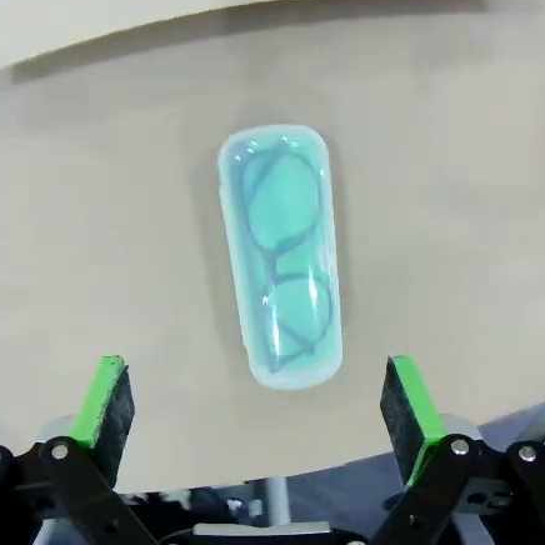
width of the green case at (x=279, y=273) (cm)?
6.2
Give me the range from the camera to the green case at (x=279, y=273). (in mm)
262
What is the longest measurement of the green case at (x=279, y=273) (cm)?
16.4
